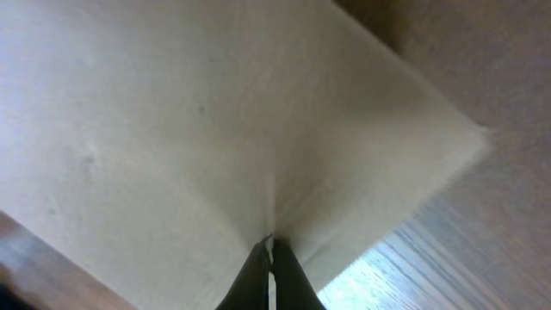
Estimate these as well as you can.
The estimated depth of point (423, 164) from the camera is 18.5 centimetres.
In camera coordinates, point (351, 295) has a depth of 22.9 centimetres.
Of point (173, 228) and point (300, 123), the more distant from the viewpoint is point (173, 228).
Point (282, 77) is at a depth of 17.6 centimetres.
